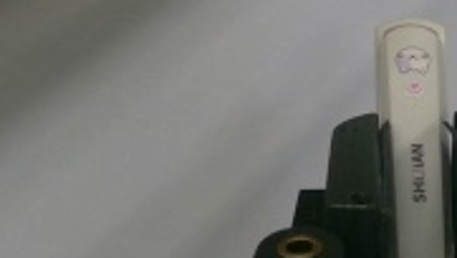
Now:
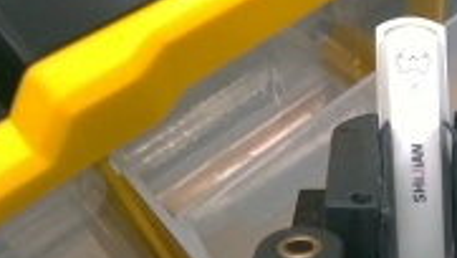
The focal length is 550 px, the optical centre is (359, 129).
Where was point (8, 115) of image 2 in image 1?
out of view
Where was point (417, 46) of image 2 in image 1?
moved
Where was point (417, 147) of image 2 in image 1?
moved
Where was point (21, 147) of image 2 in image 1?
out of view
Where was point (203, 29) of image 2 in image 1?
out of view
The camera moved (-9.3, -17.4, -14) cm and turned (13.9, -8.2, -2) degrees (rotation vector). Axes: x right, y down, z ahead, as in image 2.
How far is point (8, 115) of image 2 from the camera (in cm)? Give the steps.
Match in image 1: out of view, so can't triangulate
Depth by eye ~ 11.3 cm
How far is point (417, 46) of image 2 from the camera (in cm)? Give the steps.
Match in image 1: it moved, so can't triangulate
Depth by eye ~ 9.9 cm
